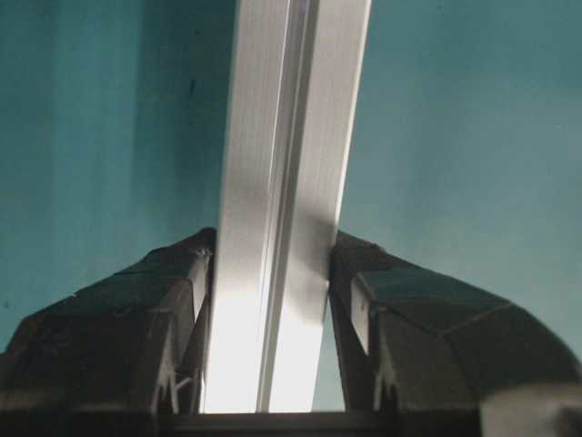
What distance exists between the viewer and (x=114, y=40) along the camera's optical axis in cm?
23.4

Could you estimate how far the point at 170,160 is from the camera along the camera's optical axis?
250 mm

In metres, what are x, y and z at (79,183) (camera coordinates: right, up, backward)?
(-0.088, 0.014, -0.253)

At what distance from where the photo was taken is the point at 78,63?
0.238 meters

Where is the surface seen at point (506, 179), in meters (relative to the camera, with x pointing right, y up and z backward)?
(0.101, 0.016, -0.260)

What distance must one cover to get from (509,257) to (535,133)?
5.9 cm

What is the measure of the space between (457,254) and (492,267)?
0.061 ft

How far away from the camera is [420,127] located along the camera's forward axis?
0.824 feet

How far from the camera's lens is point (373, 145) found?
0.832ft

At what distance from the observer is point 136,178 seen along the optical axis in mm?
253

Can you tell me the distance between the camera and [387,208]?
0.263m

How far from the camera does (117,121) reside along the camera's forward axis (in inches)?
9.64

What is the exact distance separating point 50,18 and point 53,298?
12.5cm

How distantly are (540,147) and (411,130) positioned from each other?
0.192 ft

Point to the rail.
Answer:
(283,228)
